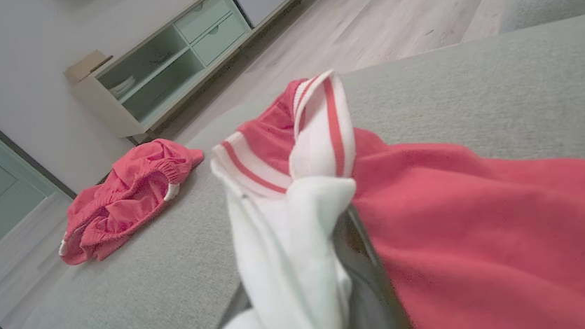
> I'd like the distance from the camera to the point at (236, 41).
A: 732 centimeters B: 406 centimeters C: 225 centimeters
C
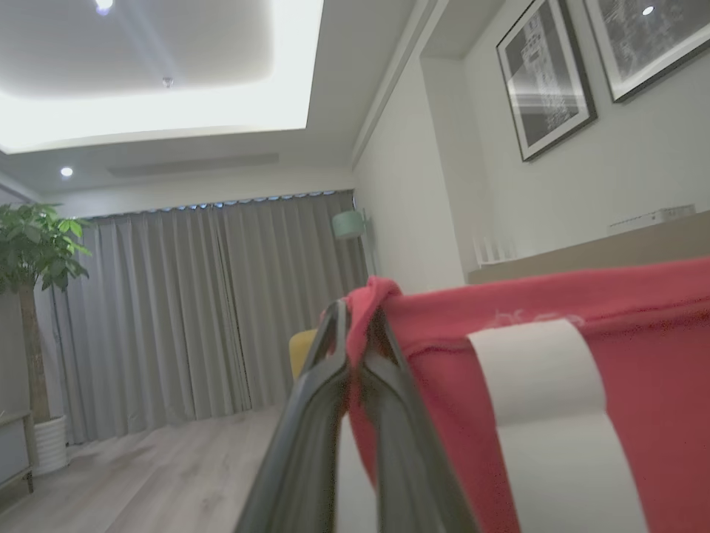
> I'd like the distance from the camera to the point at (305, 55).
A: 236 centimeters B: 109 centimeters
A
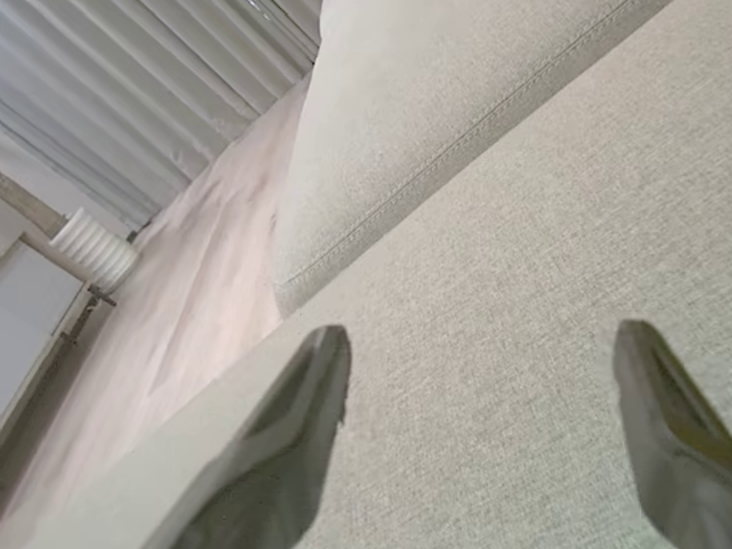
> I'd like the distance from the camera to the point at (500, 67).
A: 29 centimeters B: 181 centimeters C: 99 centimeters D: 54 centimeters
D
